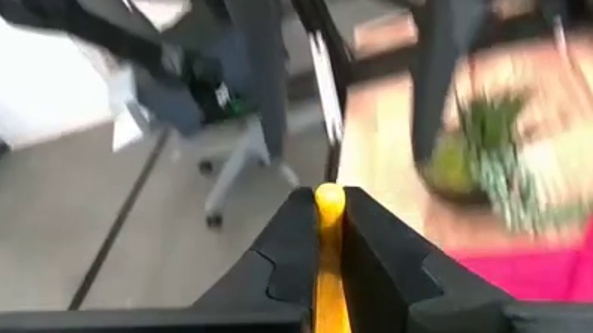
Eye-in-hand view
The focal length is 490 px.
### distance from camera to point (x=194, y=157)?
Roughly 257.2 cm.

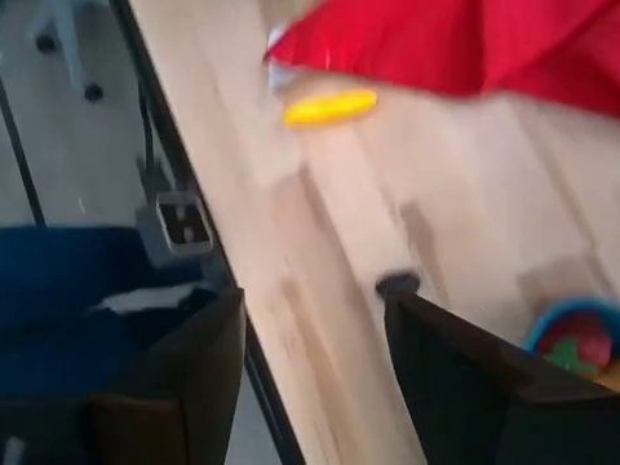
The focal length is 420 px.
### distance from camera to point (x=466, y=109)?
Roughly 24.8 cm.

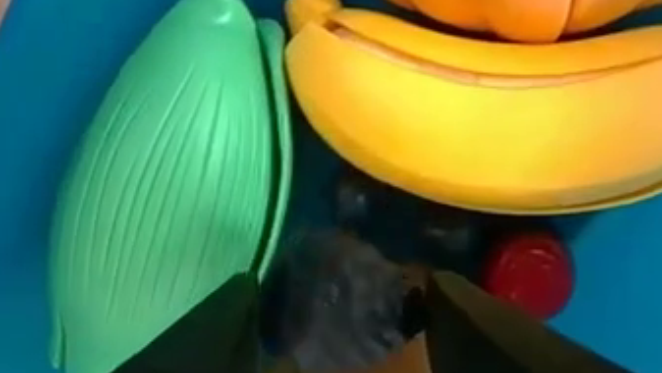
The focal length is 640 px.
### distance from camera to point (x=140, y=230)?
Roughly 12.1 cm.

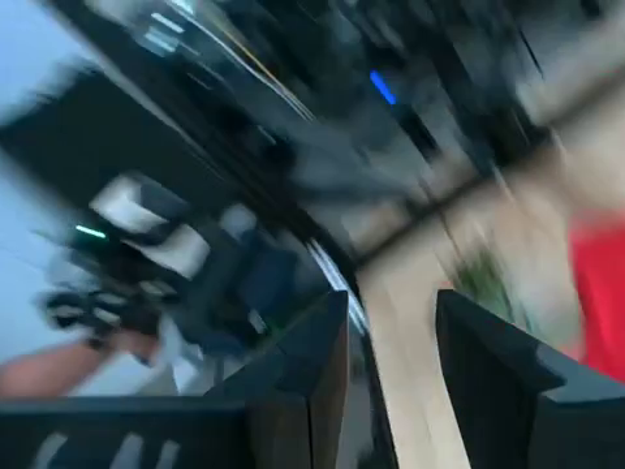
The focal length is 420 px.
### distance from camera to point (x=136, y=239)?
Roughly 73.7 cm.

